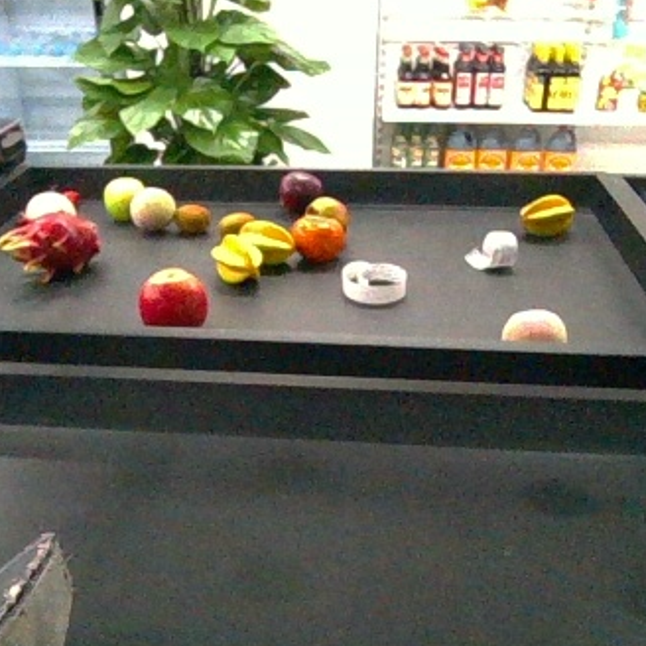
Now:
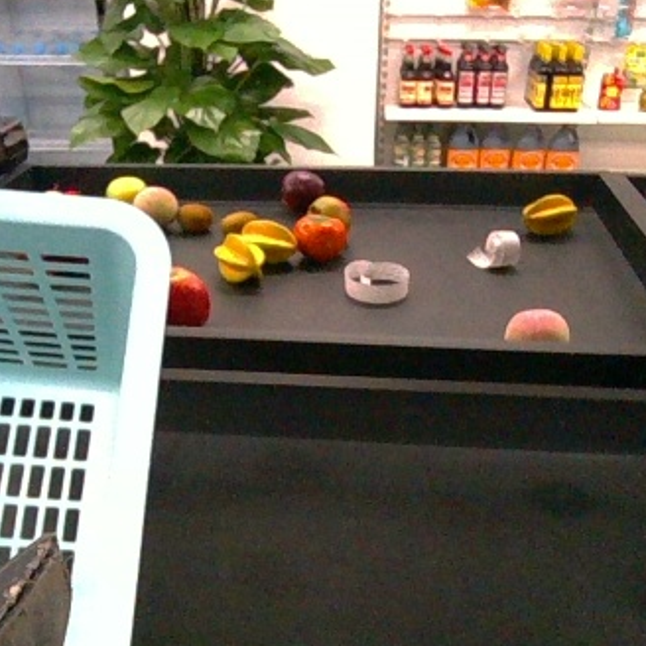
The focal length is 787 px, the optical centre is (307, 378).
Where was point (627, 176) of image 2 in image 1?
[624, 177]
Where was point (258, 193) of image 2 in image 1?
[256, 195]
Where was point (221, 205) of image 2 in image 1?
[220, 206]
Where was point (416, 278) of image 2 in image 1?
[414, 279]
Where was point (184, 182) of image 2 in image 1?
[181, 183]
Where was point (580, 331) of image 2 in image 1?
[577, 332]
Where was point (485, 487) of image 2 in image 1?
[483, 487]
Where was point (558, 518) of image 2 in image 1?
[555, 519]
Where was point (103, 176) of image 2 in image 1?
[101, 177]
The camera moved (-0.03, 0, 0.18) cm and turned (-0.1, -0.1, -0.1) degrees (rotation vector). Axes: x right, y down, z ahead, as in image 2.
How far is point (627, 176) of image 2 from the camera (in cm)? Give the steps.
In image 1: (624, 177)
Lens distortion: small
Corrected for the turn = (624, 177) rotated by (0.1, 0.1, 0.1) degrees = (626, 176)
Shift in x = 626 − 627 = -1 px, too small to triangulate
Estimated depth ≈ 151.0 cm
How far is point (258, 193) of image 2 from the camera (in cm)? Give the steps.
In image 1: (256, 195)
Lens distortion: small
Corrected for the turn = (256, 195) rotated by (0.1, 0.1, 0.1) degrees = (258, 193)
Shift in x = 258 − 258 = 0 px, too small to triangulate
Estimated depth ≈ 159.4 cm
